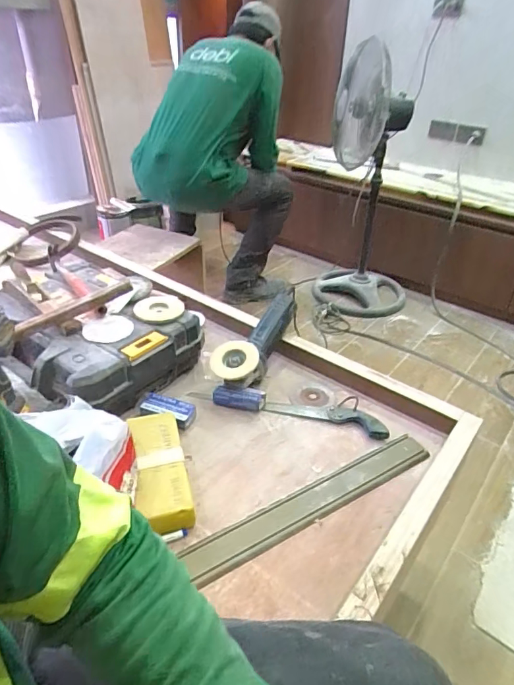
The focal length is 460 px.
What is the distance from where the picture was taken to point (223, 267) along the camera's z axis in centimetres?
237.2

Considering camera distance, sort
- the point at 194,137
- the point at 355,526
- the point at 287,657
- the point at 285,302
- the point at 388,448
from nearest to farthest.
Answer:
the point at 287,657
the point at 355,526
the point at 388,448
the point at 285,302
the point at 194,137

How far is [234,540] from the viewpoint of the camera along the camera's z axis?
672 millimetres

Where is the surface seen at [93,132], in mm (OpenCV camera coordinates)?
(-920, -1184, 2585)

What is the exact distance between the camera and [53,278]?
3.553ft

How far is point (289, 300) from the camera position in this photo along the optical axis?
1.088 metres

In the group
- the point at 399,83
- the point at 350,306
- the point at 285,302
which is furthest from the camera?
the point at 399,83

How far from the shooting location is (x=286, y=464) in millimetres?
796

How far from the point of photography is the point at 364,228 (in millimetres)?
2172

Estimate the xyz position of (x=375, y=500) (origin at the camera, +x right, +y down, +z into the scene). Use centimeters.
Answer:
(19.1, 25.4, 73.5)

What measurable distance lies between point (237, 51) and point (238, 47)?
1.8 cm

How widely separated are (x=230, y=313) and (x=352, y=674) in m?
0.828

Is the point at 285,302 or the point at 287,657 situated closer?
the point at 287,657

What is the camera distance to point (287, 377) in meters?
1.003

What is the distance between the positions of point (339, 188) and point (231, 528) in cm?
187.3

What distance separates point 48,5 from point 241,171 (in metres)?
1.265

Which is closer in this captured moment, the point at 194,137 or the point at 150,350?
the point at 150,350

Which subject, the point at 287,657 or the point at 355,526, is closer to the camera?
the point at 287,657

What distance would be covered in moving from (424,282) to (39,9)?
7.026 ft

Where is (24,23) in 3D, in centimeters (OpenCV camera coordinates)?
(-107.5, -147.3, 211.5)

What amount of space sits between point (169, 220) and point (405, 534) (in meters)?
2.006

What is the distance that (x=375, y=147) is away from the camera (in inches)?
71.11

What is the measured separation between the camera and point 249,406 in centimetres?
89.4
